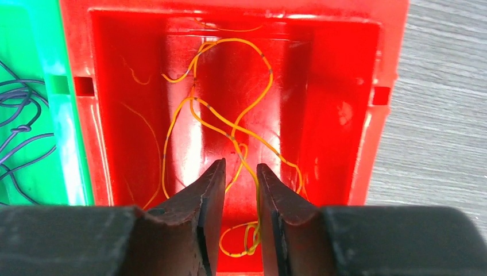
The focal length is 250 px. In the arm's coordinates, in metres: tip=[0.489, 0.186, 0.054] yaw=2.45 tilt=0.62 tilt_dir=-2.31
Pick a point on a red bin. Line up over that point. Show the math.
Red bin: at (328, 41)
Where the gripper would land: (239, 150)
Error right in the image: about 0.049 m
Error up in the image: about 0.071 m
Image right, in the arm's axes = (cos(yaw), sin(yaw)) = (cos(2.45), sin(2.45)) = (-0.770, 0.638)
Image up, in the arm's axes = (-sin(yaw), cos(yaw)) = (-0.638, -0.770)
Move = error right * image right + error up * image up = 0.049 * (-0.770, 0.638) + 0.071 * (-0.638, -0.770) = (-0.083, -0.023) m
Goal = tip + move = (0.489, 0.186) + (-0.083, -0.023) = (0.406, 0.163) m
Distance to move = sqrt((-0.083)^2 + (-0.023)^2) = 0.086 m
Lined up before moving (within 0.02 m)? 0.086 >= 0.02, so no
